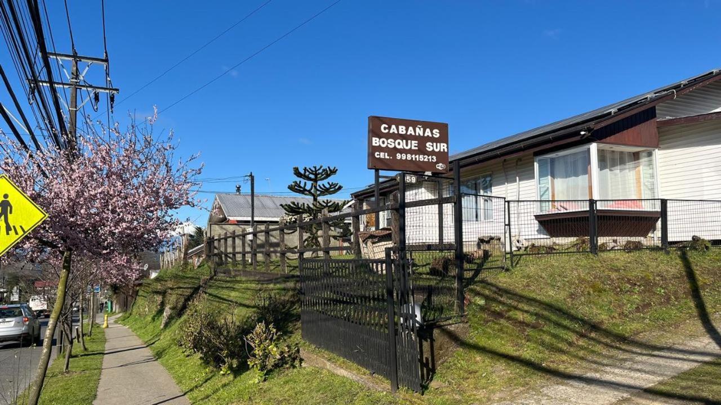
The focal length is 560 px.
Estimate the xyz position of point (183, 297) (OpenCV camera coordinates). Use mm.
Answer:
(-6263, 3366, 19734)

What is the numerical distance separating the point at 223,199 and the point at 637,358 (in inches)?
2029

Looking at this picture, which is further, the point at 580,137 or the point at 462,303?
the point at 580,137

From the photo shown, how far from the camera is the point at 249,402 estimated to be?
7773 mm

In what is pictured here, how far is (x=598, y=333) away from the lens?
759 centimetres

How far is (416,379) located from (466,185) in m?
13.8

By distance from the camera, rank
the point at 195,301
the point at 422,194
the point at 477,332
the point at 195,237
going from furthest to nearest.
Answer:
the point at 195,237 > the point at 422,194 > the point at 195,301 > the point at 477,332

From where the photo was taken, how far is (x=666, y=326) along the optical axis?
25.9 feet

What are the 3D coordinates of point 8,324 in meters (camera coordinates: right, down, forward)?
(-12.91, 4.47, 20.39)

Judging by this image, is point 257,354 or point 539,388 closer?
point 539,388

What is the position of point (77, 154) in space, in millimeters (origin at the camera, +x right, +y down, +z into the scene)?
(-4423, -753, 8695)

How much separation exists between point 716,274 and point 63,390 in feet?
39.9

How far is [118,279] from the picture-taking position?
66.2ft

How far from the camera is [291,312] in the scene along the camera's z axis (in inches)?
425

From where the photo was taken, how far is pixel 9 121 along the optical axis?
327 inches

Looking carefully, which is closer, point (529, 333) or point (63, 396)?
point (529, 333)

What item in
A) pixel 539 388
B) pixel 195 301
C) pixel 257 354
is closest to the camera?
pixel 539 388

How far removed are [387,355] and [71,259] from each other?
560 centimetres

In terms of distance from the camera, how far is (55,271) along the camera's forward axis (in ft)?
49.7

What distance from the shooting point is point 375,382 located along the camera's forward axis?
6.82 meters

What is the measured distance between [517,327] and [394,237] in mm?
2742

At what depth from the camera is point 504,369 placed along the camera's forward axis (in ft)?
21.6

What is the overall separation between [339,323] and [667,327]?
15.2 ft
